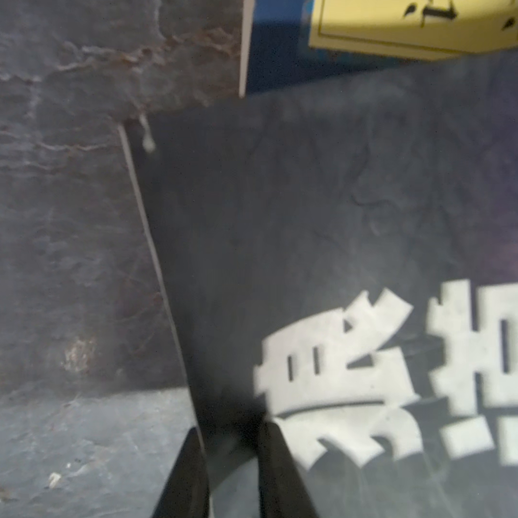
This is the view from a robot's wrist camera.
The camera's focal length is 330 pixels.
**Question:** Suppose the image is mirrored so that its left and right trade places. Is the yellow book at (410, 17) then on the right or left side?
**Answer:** left

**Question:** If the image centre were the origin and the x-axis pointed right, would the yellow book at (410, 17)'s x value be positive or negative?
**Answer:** positive

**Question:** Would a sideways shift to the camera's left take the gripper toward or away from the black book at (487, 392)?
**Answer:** away from

